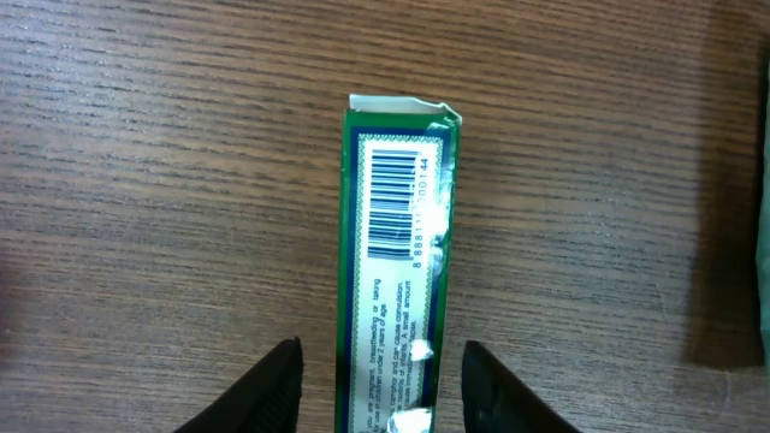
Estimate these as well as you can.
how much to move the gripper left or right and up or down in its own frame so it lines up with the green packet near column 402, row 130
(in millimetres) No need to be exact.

right: 4, up: 54

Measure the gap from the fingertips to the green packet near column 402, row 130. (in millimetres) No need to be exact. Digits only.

55

